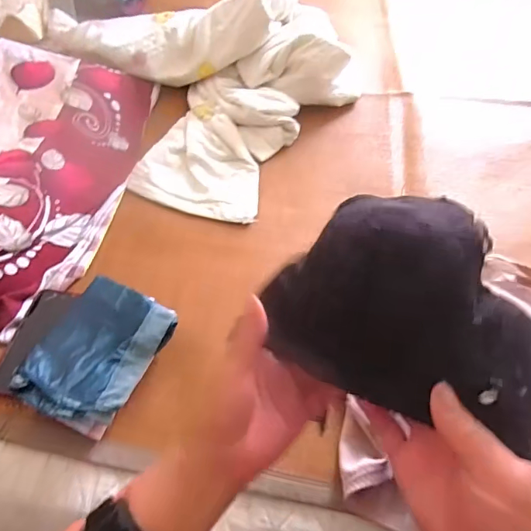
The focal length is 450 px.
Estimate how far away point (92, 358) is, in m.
0.556
